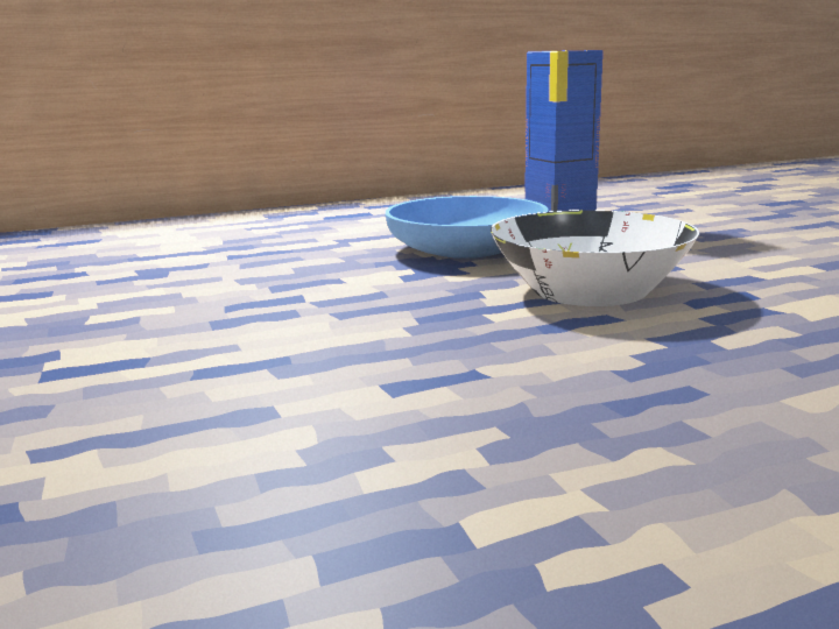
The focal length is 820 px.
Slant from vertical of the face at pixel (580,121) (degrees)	0°
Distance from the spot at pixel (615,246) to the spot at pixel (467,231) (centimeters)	12 centimetres
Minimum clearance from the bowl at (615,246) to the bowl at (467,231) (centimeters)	2 centimetres
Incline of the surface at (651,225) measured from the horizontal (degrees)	62°
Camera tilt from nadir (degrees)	72°
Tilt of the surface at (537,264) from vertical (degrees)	33°
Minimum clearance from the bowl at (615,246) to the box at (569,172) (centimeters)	11 centimetres
